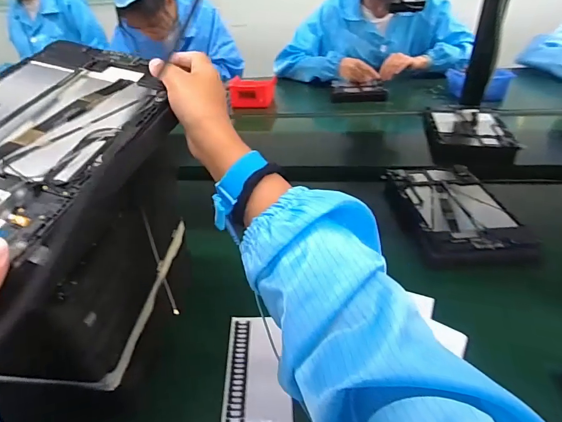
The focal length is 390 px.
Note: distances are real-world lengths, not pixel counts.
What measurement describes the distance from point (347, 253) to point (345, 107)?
1068 millimetres

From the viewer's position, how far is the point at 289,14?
6.722 feet

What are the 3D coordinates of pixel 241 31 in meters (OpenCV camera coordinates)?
(-0.227, -1.020, 2.199)

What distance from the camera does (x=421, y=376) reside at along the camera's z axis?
8.28 inches

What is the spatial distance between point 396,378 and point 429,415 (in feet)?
0.08

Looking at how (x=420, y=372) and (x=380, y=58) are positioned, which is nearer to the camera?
(x=420, y=372)

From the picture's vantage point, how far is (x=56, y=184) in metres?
0.23

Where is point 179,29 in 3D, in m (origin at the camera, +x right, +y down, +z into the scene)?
(-0.358, -0.640, 1.340)

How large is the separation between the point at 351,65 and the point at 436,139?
391mm

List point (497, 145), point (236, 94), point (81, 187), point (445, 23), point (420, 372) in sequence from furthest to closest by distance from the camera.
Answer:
point (445, 23) > point (236, 94) > point (497, 145) > point (81, 187) > point (420, 372)

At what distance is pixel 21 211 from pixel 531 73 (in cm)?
165.3

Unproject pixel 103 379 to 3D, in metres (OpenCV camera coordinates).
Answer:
(-0.157, 0.148, 0.329)

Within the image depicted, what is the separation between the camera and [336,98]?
46.80 inches

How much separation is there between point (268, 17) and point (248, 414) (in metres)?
2.11

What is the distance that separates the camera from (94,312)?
29.2 cm

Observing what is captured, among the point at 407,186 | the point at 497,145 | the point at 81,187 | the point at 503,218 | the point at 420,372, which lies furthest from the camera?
the point at 497,145

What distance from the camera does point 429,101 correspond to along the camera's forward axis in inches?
45.46

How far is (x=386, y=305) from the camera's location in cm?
23.8

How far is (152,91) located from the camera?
324 millimetres

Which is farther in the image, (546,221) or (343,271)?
(546,221)

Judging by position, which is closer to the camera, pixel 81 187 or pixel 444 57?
pixel 81 187

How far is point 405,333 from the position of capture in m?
0.23

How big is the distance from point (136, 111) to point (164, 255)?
0.673ft
